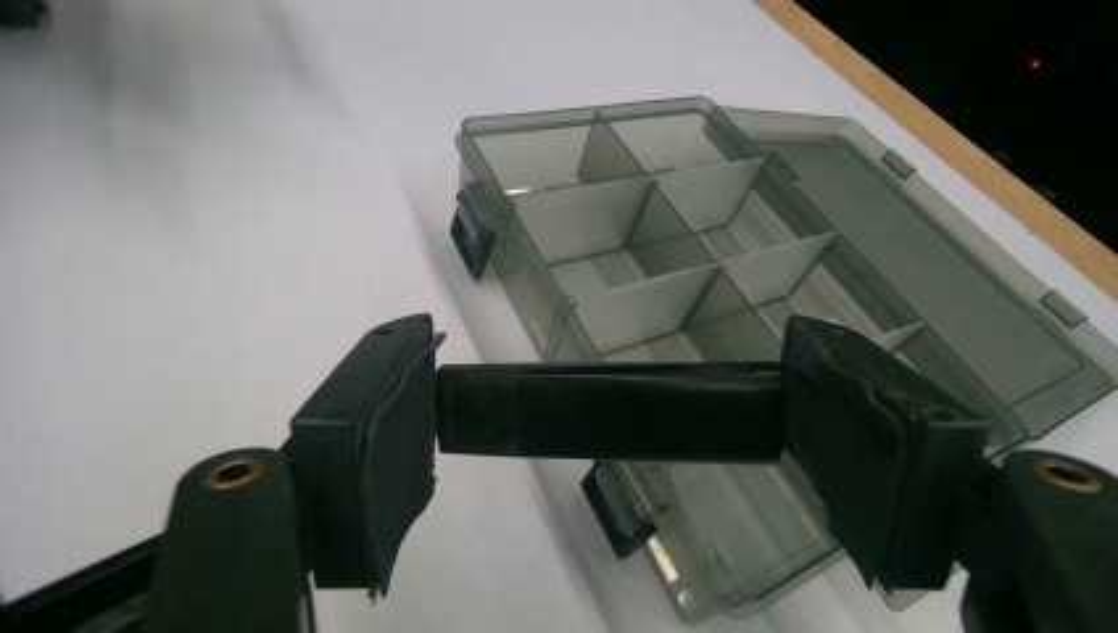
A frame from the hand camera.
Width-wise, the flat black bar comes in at 1.4 centimetres.
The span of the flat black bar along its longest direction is 5.2 centimetres.
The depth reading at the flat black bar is 8.7 centimetres.
